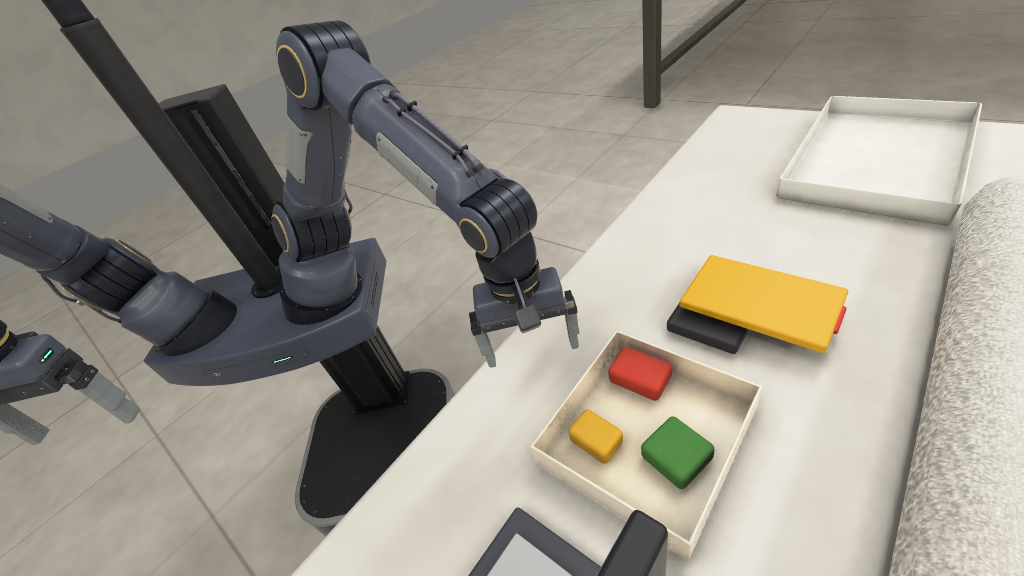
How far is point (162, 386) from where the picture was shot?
216.8 cm

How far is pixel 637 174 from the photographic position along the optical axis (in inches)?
106.53

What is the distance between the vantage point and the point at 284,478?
1657 mm

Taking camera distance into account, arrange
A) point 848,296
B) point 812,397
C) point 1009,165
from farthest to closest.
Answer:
point 1009,165 → point 848,296 → point 812,397

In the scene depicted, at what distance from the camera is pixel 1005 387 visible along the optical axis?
498 mm

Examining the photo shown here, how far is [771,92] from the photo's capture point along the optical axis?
3139mm

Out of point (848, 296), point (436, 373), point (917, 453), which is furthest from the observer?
point (436, 373)

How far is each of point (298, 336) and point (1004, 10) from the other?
5.194m

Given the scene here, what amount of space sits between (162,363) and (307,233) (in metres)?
0.434

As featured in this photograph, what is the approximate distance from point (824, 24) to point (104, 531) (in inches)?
222.01

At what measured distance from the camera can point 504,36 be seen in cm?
581.8

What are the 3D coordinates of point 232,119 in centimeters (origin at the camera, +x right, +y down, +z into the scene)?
(-55.7, -33.5, 90.6)

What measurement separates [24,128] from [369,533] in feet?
23.874

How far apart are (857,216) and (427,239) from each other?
6.888ft

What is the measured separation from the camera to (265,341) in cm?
88.5

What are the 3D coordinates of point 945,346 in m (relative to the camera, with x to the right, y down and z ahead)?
(0.561, 0.076, 0.589)

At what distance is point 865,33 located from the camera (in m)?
3.558

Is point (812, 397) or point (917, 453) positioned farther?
point (812, 397)

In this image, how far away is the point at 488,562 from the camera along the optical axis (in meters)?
0.571

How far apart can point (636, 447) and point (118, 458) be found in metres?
2.243

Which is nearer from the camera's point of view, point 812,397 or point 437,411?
point 812,397

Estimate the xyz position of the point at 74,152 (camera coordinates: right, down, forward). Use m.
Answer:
(-5.297, -1.641, 5.512)

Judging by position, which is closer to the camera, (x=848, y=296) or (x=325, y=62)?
(x=325, y=62)
